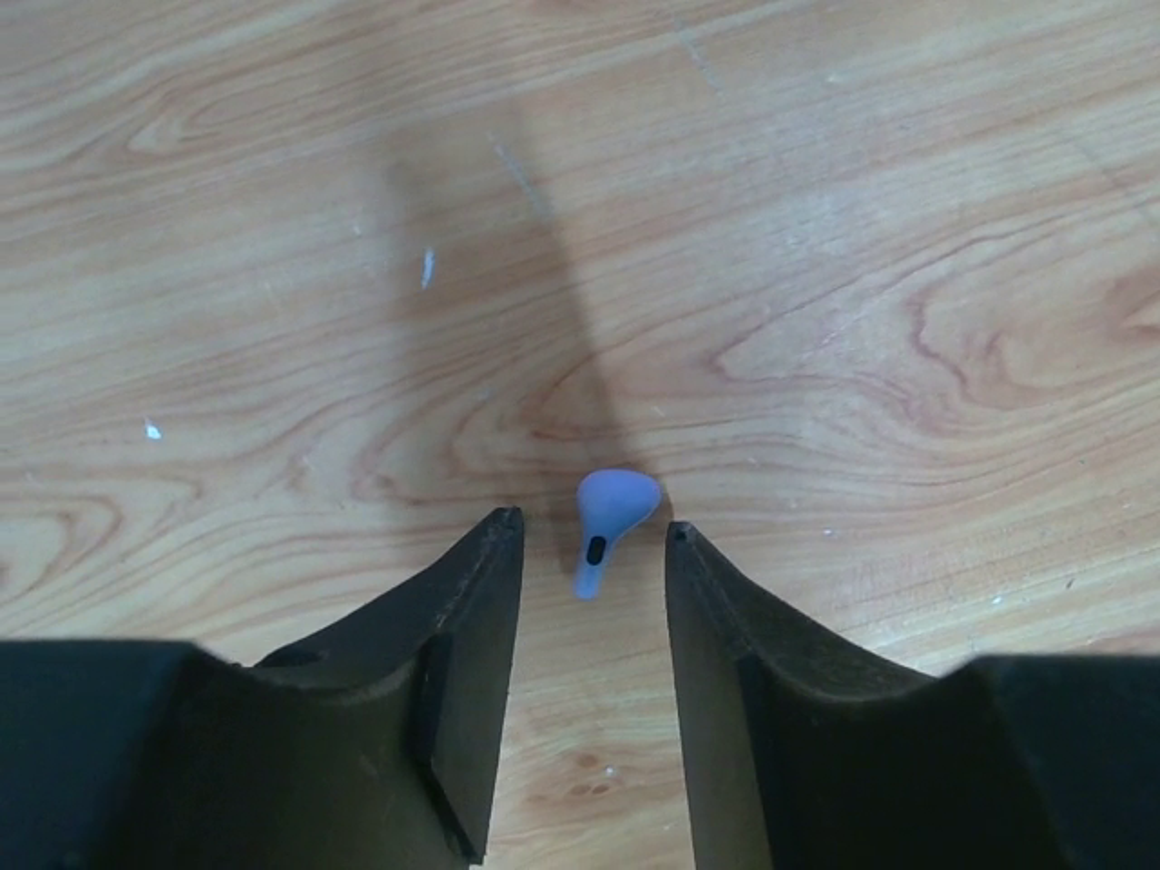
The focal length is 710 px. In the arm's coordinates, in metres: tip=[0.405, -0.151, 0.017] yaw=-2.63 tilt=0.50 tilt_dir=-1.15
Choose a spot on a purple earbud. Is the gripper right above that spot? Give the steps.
Purple earbud: pixel (618, 499)
Going straight down, the gripper lands at: (587, 523)
Offset right in the picture ≈ 0.007 m
Offset up in the picture ≈ 0.006 m
Picture right, in the arm's axes = (cos(yaw), sin(yaw)) = (cos(-2.63), sin(-2.63)) = (-0.872, -0.490)
Picture up, in the arm's axes = (-sin(yaw), cos(yaw)) = (0.490, -0.872)
Move = offset right * picture right + offset up * picture up = 0.007 * (-0.872, -0.490) + 0.006 * (0.490, -0.872) = (-0.003, -0.009) m
Goal = tip + move = (0.405, -0.151) + (-0.003, -0.009) = (0.402, -0.160) m
Length of the move = sqrt((-0.003)^2 + (-0.009)^2) = 0.009 m
Lined up (within 0.02 m)? 0.009 < 0.02, so yes
